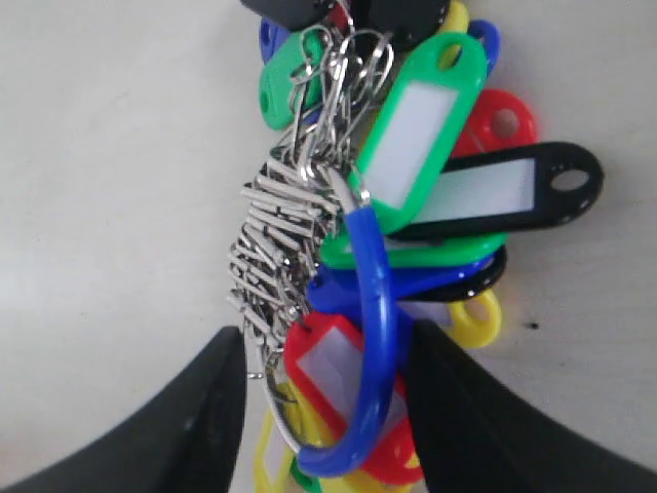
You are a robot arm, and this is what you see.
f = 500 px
- the depth at the red tag at (x=339, y=376)? Roughly is fine. Write None for anything that's not in the picture.
- ~0.12 m.
- Can you tell how far pixel (x=282, y=446) is from the camera? Roughly is fine.
- ~0.16 m.
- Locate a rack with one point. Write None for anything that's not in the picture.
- None
